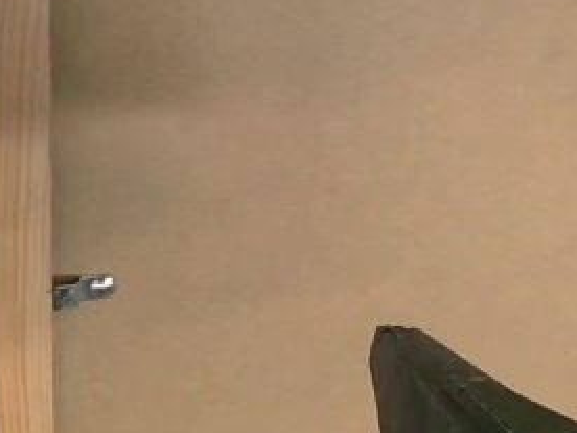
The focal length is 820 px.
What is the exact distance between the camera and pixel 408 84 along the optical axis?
20.7 centimetres

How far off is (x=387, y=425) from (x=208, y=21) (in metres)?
0.09

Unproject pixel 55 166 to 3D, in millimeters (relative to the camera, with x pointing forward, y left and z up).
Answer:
(180, 52, 11)

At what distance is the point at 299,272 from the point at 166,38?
0.262ft

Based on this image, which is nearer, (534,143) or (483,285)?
(534,143)

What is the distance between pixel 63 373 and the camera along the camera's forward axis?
0.695 feet

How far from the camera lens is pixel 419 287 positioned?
249 millimetres

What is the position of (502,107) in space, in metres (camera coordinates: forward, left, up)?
(0.223, -0.056, 0.029)

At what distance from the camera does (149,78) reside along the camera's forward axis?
0.18 metres

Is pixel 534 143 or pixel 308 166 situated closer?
pixel 308 166

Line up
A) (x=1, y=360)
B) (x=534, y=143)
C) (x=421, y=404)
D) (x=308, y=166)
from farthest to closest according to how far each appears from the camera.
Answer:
(x=534, y=143)
(x=308, y=166)
(x=1, y=360)
(x=421, y=404)

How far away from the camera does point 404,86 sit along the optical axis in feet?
0.68

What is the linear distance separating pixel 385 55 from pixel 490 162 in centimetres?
5.2

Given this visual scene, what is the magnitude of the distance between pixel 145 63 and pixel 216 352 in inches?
3.56

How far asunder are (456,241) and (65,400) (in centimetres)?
12.0

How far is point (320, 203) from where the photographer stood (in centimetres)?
21.6

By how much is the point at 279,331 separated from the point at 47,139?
0.10 m

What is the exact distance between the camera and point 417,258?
242 mm

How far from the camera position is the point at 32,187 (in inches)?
6.68

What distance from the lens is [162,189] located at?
19.4cm

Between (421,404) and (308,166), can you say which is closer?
(421,404)

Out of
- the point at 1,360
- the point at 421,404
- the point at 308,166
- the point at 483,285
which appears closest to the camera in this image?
the point at 421,404

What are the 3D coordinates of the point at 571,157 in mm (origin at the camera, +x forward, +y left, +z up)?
(244, -81, 17)
